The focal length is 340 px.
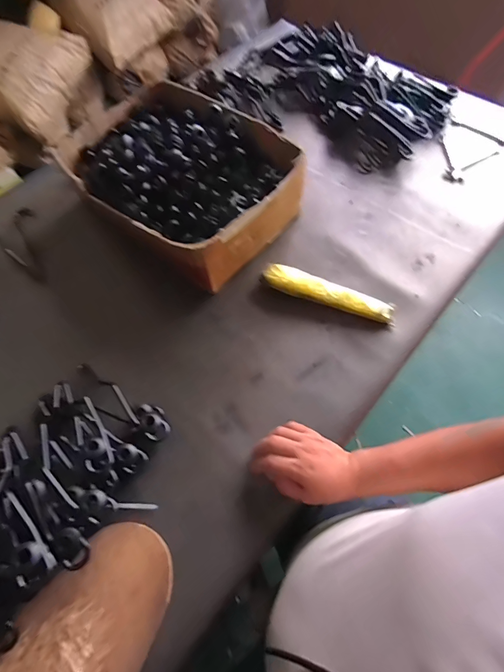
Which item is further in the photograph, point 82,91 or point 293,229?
point 82,91

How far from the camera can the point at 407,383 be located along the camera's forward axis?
1.248 m

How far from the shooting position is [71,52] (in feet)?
4.808

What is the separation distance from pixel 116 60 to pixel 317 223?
148.7cm

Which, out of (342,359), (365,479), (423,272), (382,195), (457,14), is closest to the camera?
(365,479)

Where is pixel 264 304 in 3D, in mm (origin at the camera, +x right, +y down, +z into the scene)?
(24, -59, 640)

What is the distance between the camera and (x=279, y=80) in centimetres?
86.9

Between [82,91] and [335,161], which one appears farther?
[82,91]

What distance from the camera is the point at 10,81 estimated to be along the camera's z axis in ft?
4.446

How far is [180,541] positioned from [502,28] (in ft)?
6.688

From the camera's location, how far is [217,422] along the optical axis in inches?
21.08

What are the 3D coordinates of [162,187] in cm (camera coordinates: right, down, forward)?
(-16.0, -26.5, 60.7)

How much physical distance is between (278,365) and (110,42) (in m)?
1.761

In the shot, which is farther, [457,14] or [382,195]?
[457,14]

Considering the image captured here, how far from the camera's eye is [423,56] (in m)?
1.613

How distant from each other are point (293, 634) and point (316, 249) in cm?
58.8

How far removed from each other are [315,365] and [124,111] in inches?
26.50

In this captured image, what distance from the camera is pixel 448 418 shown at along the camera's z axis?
1201 mm

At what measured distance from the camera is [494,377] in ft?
4.447

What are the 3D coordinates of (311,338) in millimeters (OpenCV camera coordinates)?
(107, 4, 608)

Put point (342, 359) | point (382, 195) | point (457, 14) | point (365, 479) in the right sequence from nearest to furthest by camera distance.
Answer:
point (365, 479) < point (342, 359) < point (382, 195) < point (457, 14)

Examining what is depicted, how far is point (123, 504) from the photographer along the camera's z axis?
460 mm

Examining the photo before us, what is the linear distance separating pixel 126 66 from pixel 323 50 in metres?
1.128
